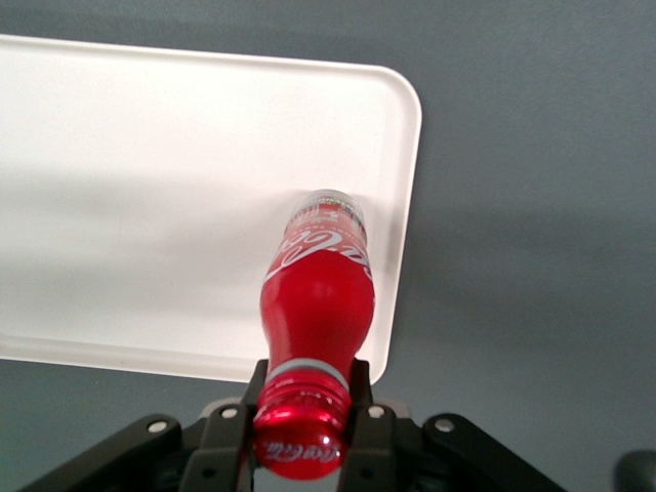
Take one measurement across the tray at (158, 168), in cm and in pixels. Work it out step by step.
True size ≈ 27.1 cm
Edge pixels: (185, 375), (212, 53)
Apparent size = √((212 − 185)² + (375 − 53)²) = 323 px
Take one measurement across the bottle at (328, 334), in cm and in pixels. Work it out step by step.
True size ≈ 3.9 cm
Edge pixels: (264, 331), (365, 337)
Apparent size = √((365 − 264)² + (337 − 331)²) = 101 px
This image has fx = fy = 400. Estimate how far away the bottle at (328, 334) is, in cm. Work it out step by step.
Depth = focal length × true size ÷ apparent size = 400 × 3.9 ÷ 101 = 15.4 cm
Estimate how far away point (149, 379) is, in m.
0.373
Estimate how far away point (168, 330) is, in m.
0.352
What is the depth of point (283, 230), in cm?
31.6
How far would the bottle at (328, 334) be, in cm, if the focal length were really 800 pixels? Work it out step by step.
Depth = focal length × true size ÷ apparent size = 800 × 3.9 ÷ 101 = 30.9 cm
